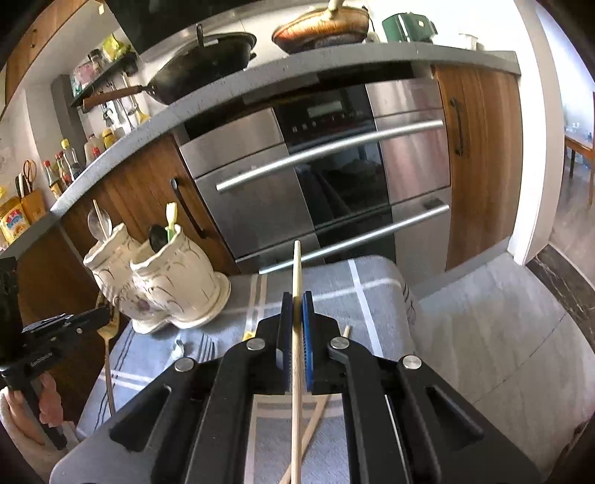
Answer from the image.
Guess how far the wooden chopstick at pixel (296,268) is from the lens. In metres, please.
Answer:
That's 0.143 metres.
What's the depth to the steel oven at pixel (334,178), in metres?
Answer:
Somewhere near 0.468 metres.
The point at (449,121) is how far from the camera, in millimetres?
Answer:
406 millimetres from the camera.
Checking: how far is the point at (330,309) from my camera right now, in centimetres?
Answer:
Roughly 23.6 centimetres.
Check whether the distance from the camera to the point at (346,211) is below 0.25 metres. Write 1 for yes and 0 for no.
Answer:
0
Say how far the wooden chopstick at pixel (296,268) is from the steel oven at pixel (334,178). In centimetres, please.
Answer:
Close to 36.9 centimetres.
